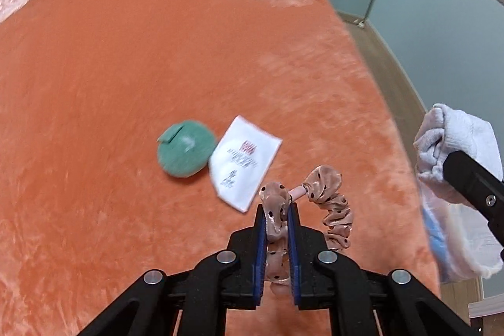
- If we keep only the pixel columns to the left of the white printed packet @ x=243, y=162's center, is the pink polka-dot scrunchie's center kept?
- No.
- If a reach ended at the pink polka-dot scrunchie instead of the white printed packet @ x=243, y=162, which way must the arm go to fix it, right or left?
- Left.
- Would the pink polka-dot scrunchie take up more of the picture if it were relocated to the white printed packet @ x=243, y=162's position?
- No.
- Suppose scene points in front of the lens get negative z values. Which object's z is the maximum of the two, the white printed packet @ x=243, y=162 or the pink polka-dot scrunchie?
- The pink polka-dot scrunchie.
